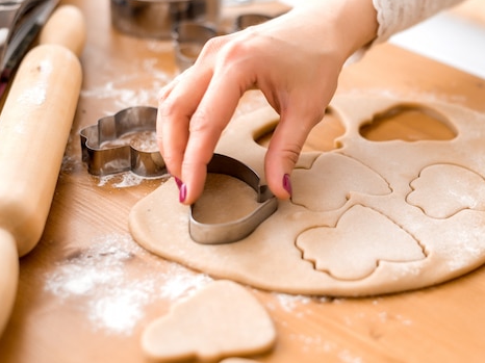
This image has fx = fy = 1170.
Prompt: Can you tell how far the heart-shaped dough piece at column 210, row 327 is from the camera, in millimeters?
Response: About 672mm from the camera.

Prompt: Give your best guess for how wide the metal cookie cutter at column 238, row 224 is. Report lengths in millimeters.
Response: That'd be about 53mm.

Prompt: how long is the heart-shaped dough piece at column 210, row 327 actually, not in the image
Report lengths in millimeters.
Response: Around 74mm long.

